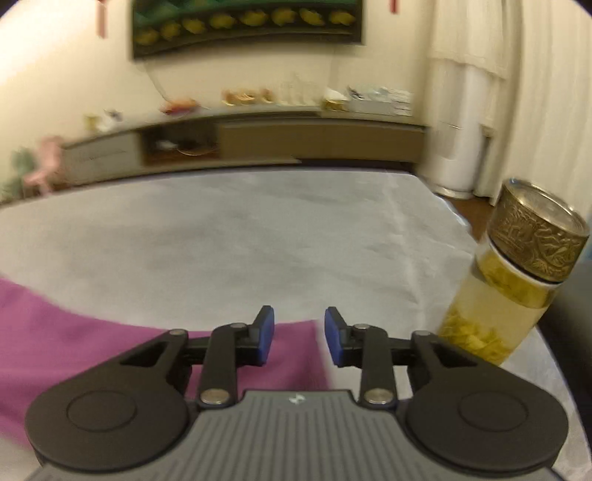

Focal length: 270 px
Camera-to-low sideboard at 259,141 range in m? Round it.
1.4 m.
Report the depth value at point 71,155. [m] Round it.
1.3 m.
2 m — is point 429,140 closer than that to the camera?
Yes.
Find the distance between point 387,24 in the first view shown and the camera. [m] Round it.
1.2 m.
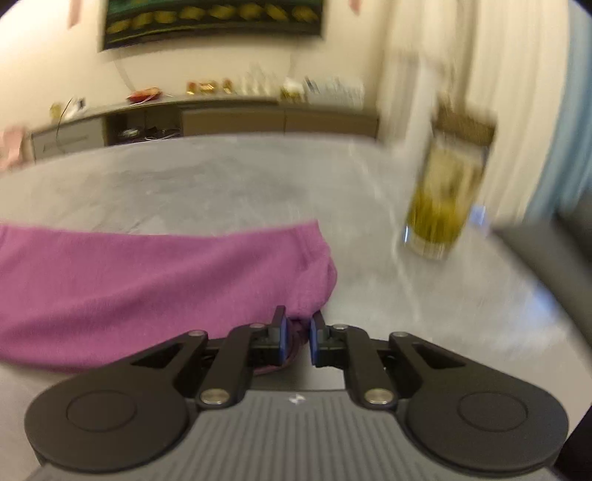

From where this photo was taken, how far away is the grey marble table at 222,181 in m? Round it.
0.4 m.
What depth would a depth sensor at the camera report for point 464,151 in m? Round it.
0.2 m.
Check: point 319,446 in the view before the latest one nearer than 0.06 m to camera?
Yes.
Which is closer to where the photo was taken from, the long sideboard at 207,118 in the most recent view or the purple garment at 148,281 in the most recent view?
The purple garment.
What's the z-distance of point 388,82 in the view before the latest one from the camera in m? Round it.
1.5 m.
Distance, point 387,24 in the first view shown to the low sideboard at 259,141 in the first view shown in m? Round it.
1.2 m.
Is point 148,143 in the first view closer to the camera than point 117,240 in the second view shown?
No.
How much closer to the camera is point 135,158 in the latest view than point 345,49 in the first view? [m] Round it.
0.9 m.
